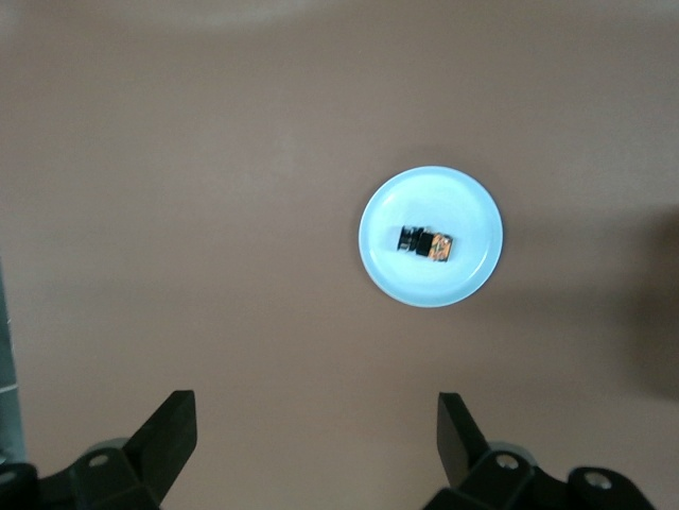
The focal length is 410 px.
(1) Move the jaws to point at the switch at pixel (429, 245): how far each way? Reply in plain English.
Solution: It needs 4.8 in right and 1.9 in up.
(2) How far in front of the tool tip does the switch at pixel (429, 245) sit along the gripper's pointing direction, ignoring sideways offset? Reply in plain English.
Solution: Looks like 14.7 in.
